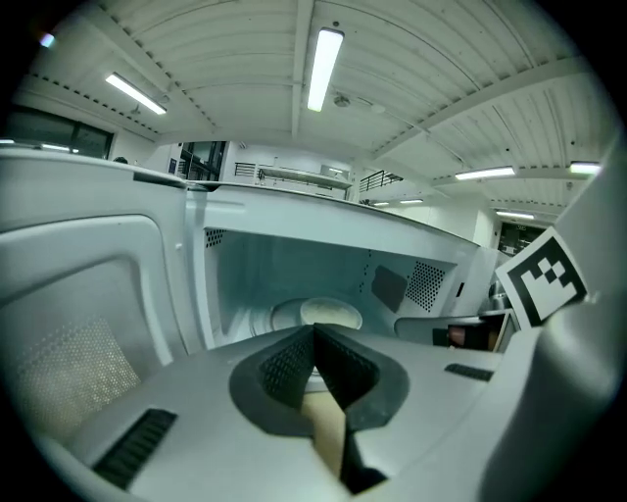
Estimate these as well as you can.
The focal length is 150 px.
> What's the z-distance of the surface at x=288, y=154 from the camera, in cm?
about 489.9 centimeters
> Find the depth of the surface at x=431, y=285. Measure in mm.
about 185 millimeters
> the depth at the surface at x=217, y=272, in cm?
about 13.7 centimeters
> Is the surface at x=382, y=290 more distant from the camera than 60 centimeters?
no
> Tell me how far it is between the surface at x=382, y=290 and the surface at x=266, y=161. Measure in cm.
about 615.6 centimeters
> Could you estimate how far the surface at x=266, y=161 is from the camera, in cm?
about 502.1 centimeters
